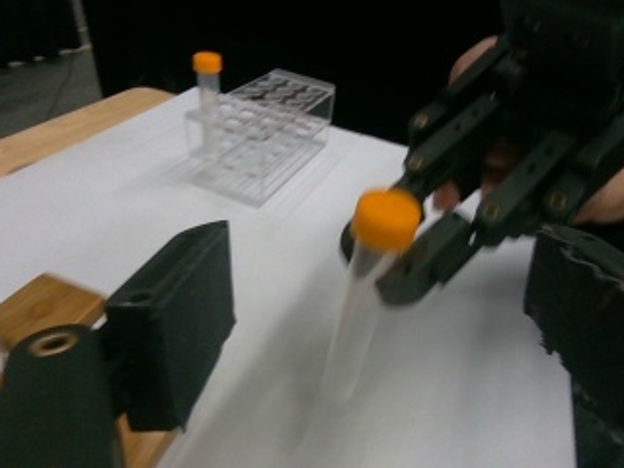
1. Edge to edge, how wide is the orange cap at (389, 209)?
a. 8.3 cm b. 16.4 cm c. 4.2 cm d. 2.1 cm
d.
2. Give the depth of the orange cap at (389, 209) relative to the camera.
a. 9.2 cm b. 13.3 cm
b.
